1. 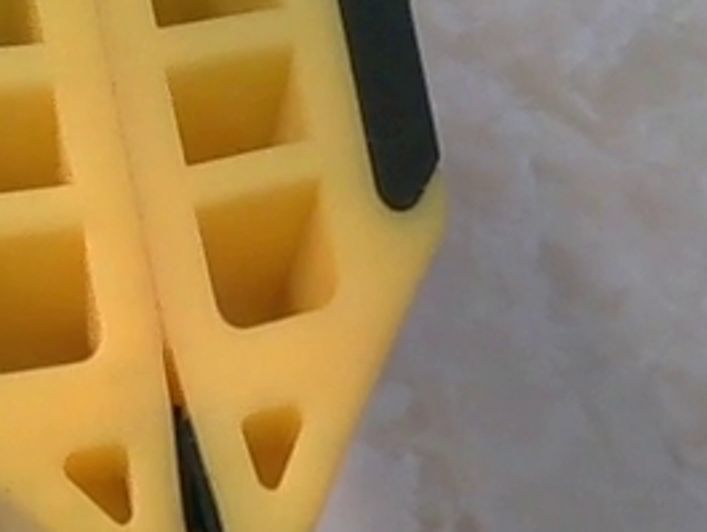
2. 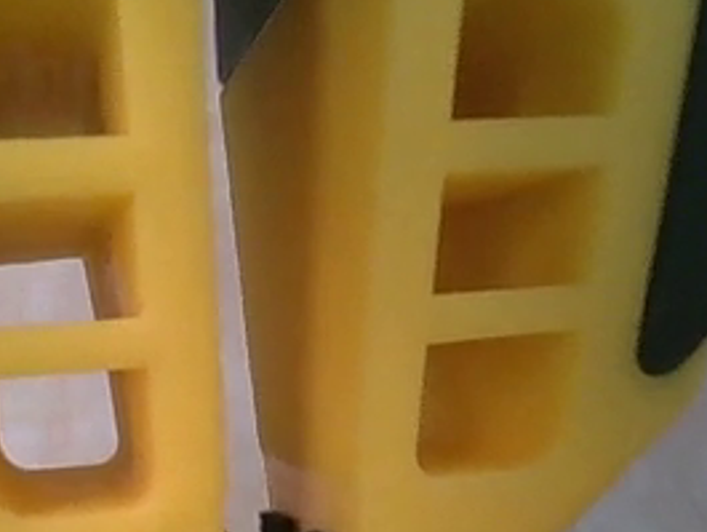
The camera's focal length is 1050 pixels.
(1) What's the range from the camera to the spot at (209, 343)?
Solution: 6.3 centimetres
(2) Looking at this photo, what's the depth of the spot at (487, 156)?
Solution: 6.6 centimetres
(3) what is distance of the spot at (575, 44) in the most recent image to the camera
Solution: 6.9 centimetres
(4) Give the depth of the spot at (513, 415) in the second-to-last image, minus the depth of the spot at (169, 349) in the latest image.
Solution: 24.4 centimetres
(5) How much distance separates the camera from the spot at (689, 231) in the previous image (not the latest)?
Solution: 36.3 centimetres
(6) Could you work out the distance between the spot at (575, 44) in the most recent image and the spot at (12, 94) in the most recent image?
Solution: 3.6 centimetres
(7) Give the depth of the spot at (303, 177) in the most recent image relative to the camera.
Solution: 8.1 centimetres
